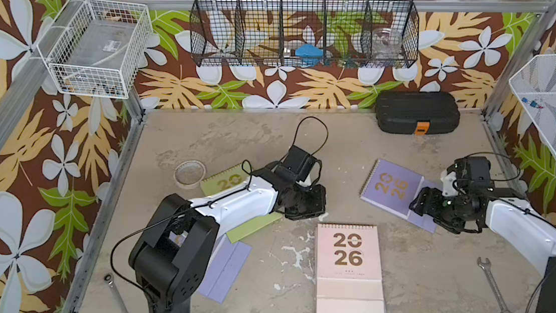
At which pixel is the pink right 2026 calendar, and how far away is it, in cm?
(348, 273), 85.8 cm
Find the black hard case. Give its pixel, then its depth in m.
(396, 112), 1.152 m
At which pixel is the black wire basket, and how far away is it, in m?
(251, 26), 0.998 m
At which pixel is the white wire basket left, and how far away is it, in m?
(99, 48), 0.871 m
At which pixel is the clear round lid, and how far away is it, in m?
(188, 173), 1.084 m
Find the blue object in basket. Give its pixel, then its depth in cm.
(309, 54), 96.2 cm
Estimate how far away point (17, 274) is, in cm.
72.4
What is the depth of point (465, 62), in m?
1.12
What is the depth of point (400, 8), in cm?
94.2
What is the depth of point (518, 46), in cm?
107.1
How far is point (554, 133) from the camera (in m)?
0.95
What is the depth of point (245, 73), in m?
1.17
